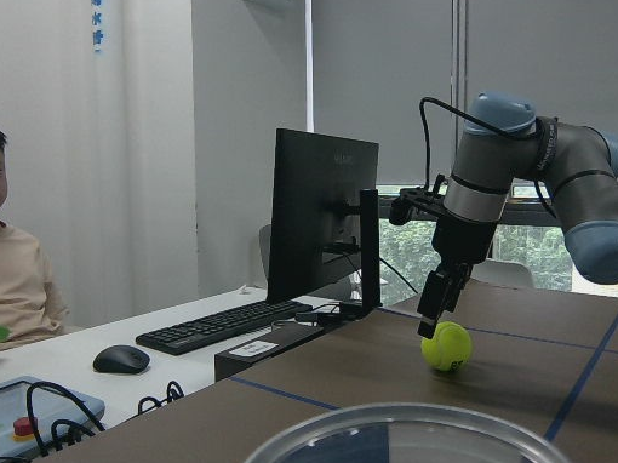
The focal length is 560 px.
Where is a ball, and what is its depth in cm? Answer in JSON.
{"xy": [446, 353], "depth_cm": 75.5}
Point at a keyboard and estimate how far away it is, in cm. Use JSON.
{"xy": [179, 338], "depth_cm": 118.9}
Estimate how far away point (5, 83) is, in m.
2.112
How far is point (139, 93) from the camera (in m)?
2.326
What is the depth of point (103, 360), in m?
1.053
